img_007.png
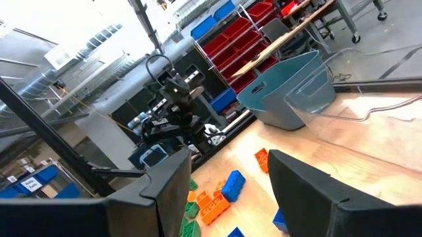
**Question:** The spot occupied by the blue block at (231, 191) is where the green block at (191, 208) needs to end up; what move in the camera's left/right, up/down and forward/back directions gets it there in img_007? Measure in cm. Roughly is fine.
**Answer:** 9 cm to the right, 6 cm up, 6 cm back

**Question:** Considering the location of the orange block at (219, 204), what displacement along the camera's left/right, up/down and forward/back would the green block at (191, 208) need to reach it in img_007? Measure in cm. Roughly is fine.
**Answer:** 6 cm to the right, 3 cm up, 6 cm back

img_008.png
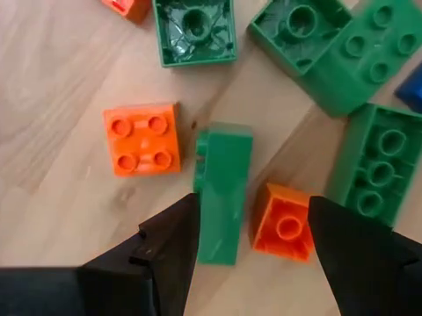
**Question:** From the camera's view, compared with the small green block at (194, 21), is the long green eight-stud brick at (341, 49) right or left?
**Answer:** right

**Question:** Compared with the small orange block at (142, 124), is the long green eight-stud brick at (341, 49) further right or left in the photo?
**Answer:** right

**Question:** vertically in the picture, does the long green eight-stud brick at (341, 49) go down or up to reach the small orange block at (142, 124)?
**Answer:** down

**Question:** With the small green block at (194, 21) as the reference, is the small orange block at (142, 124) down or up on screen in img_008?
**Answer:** down

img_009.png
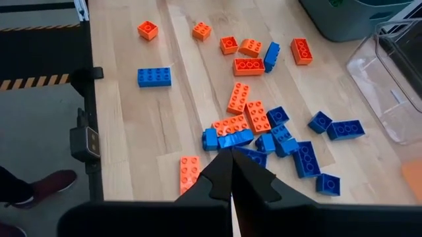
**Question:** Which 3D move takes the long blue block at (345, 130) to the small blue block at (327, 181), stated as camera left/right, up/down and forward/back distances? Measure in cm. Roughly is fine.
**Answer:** 6 cm to the left, 9 cm down, 4 cm back

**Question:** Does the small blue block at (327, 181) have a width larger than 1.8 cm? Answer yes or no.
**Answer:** yes

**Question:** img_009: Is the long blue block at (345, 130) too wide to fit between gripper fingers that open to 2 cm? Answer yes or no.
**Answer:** yes

